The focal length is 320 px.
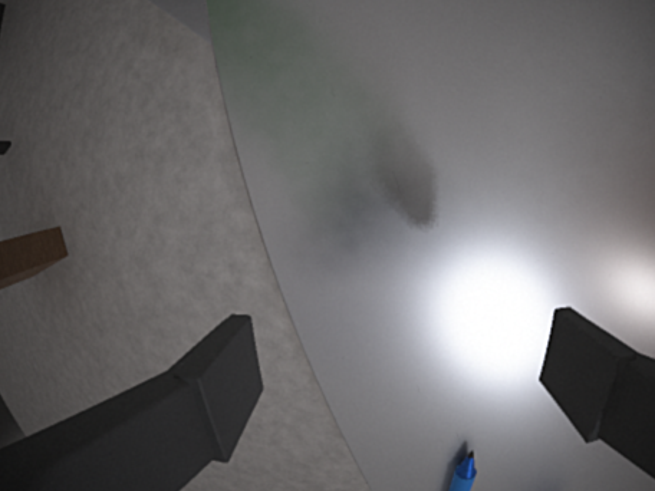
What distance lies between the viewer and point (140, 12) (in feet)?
3.118

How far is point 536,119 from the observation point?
0.124 meters

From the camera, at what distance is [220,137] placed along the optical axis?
1007 mm

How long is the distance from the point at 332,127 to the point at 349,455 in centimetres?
146.8

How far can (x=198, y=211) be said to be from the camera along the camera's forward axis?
1074 mm

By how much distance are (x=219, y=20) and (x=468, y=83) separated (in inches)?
5.32

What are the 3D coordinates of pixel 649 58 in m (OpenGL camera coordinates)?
(0.193, 0.118, -0.097)

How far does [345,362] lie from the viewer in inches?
6.51

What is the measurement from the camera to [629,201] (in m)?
0.121

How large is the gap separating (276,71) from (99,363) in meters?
1.878

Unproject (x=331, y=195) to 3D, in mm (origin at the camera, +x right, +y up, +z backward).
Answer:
(2, 23, -148)

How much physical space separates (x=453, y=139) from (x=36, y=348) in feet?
8.603

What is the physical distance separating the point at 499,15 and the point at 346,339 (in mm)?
188

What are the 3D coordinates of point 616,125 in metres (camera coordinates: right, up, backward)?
(0.156, 0.067, -0.114)

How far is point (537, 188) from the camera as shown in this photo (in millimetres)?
131

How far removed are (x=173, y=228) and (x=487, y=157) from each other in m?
1.173

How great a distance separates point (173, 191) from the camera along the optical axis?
1075mm

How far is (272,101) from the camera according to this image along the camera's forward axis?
0.468 feet
